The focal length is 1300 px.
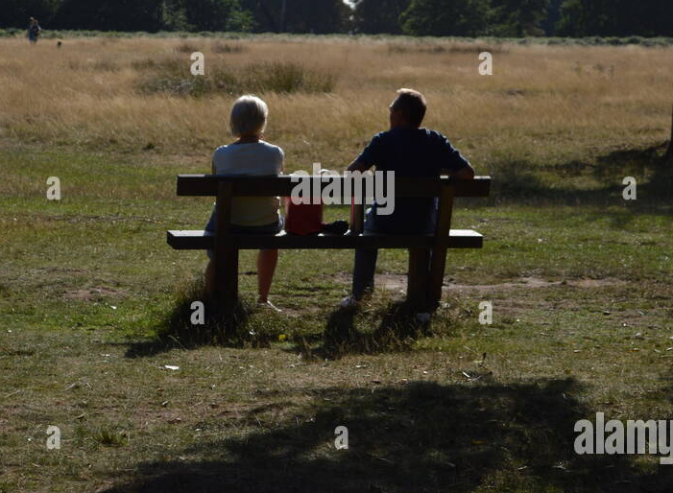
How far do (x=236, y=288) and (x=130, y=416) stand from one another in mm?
2454

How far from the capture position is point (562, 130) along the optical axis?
28266mm

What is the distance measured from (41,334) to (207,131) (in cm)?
1680

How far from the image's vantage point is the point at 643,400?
7.04 metres

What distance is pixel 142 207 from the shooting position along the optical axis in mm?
16305

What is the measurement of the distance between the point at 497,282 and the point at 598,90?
1091 inches

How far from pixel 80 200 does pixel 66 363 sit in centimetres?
919

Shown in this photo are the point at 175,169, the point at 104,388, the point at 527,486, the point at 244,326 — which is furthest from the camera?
the point at 175,169

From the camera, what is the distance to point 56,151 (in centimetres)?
2326

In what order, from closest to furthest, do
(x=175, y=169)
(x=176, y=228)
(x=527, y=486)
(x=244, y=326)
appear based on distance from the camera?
(x=527, y=486)
(x=244, y=326)
(x=176, y=228)
(x=175, y=169)

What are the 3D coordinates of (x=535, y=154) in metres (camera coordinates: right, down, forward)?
(3.78, -1.75, 24.62)

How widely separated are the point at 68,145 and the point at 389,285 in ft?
47.2

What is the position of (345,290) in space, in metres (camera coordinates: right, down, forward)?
(0.07, 0.36, 10.67)

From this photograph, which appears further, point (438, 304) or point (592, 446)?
point (438, 304)

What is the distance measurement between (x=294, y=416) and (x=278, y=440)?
0.43m

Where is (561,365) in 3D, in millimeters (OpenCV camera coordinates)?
(1378, 733, 7946)

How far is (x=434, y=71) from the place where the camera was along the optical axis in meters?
46.3

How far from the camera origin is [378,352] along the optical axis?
8373mm

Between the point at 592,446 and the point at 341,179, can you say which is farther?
the point at 341,179

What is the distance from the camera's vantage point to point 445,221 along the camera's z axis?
939 cm

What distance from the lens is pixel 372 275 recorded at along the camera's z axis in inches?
382

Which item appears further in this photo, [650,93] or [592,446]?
[650,93]

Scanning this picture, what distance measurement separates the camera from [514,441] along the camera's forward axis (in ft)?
20.4
